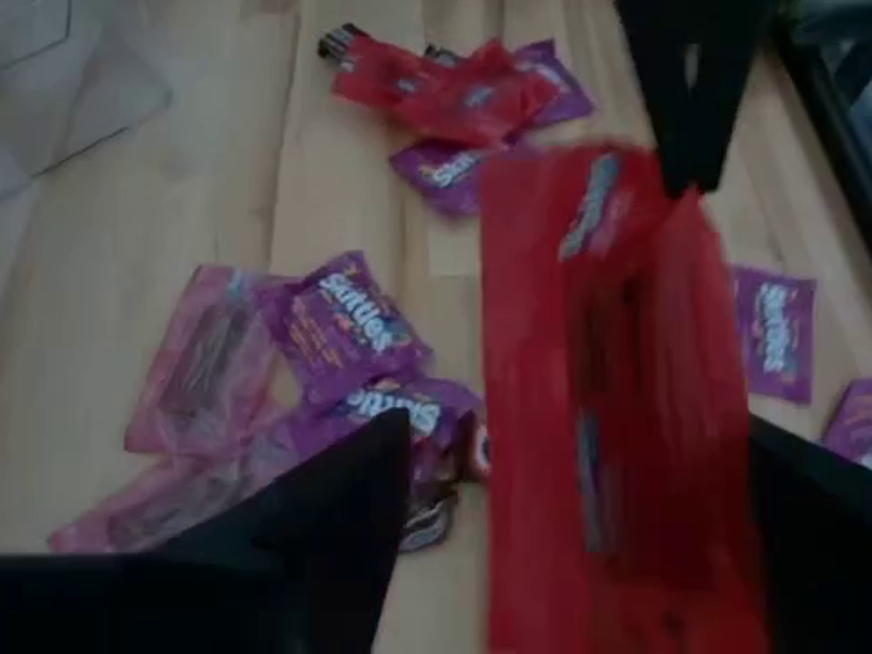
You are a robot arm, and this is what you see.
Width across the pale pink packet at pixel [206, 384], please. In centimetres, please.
6 cm
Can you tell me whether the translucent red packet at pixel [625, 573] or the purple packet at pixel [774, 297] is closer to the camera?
the translucent red packet
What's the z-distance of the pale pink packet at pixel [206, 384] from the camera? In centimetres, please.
30 cm
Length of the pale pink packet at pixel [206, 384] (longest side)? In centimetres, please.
11 cm
